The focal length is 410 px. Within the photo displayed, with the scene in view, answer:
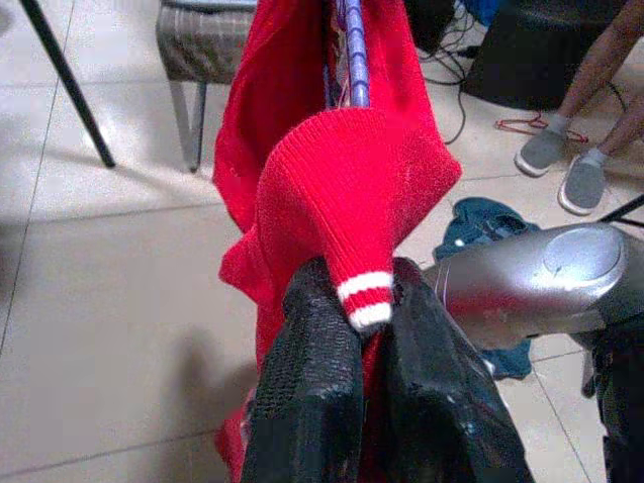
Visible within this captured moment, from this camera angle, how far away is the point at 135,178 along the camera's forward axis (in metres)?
1.12

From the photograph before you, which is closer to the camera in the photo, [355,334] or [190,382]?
[355,334]

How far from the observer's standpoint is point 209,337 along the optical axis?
0.91 metres

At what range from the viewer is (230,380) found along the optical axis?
868 millimetres

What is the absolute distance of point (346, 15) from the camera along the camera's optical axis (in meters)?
0.13

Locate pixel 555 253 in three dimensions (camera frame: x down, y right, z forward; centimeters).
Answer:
(0.9, 17.8, 30.8)

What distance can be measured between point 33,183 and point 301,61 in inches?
45.64

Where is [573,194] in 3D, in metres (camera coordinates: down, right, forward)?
(-0.154, 0.829, 1.330)

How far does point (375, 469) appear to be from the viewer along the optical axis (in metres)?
0.07

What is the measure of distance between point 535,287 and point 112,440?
2.682 ft

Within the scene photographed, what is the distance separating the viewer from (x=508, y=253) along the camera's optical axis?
334 millimetres

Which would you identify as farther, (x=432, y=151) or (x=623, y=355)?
(x=623, y=355)

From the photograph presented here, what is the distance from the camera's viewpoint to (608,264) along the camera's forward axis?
28.6 centimetres

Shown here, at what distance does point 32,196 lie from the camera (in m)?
1.05

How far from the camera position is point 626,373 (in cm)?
26.8

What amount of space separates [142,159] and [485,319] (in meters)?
1.09

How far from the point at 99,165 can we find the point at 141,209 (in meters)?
0.20

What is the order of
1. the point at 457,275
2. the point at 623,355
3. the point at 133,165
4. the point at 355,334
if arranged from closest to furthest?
the point at 355,334, the point at 623,355, the point at 457,275, the point at 133,165

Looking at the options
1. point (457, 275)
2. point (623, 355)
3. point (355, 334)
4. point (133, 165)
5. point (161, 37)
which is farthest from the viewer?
point (133, 165)

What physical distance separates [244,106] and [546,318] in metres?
0.27

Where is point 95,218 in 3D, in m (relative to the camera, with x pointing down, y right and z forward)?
(-0.057, -0.572, 1.037)

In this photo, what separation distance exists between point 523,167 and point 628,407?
128.2 centimetres

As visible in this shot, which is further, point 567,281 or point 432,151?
point 567,281
